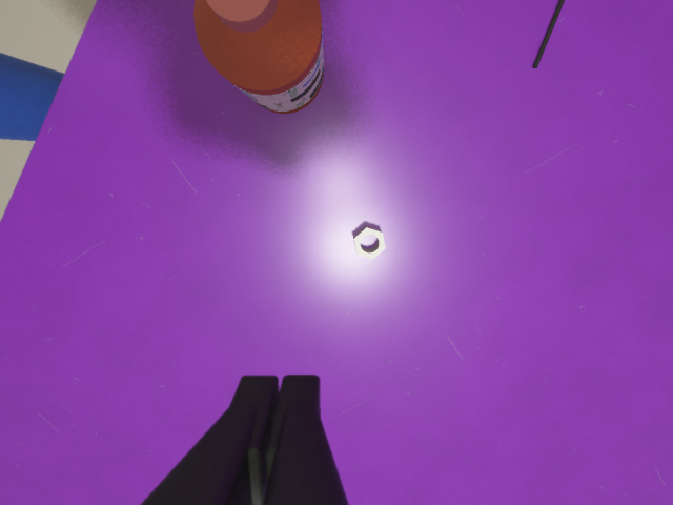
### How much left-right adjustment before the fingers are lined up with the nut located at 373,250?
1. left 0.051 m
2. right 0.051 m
2

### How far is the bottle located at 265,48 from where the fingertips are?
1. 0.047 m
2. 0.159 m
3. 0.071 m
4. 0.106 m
2

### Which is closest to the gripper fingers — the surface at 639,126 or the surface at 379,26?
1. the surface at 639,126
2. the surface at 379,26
2

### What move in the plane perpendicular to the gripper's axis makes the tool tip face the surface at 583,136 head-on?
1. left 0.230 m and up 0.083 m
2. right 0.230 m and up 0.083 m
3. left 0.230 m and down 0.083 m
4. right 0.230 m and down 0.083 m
2

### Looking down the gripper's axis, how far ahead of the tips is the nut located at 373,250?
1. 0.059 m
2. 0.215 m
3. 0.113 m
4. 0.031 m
2

